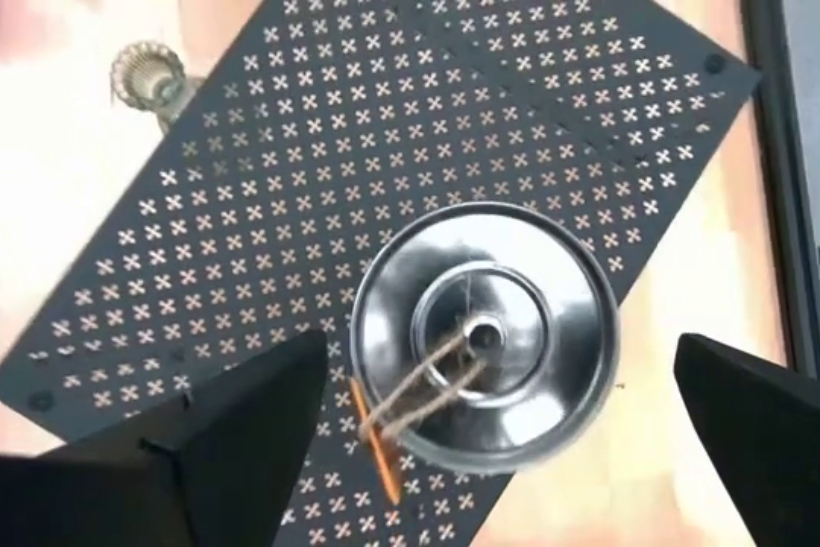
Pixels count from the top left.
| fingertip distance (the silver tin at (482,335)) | 28 millimeters |
